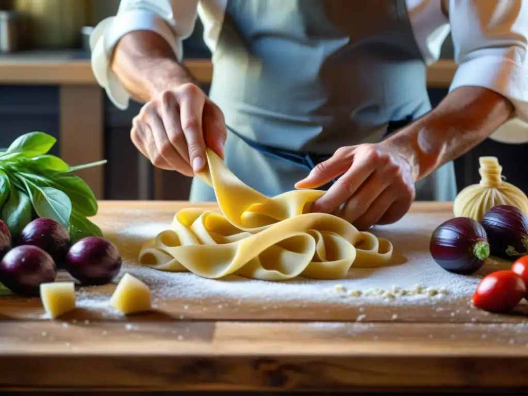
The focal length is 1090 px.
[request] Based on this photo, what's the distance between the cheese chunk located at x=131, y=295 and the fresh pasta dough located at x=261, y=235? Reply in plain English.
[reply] Just about 0.22m.
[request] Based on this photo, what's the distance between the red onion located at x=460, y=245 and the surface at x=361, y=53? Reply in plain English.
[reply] Just about 0.56m.
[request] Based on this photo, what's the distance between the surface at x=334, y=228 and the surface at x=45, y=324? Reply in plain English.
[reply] Just about 0.46m.
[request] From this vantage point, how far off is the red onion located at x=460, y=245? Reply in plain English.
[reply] The depth is 1.42m.
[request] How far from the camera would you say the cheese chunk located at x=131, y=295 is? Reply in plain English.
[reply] 1.29m from the camera.
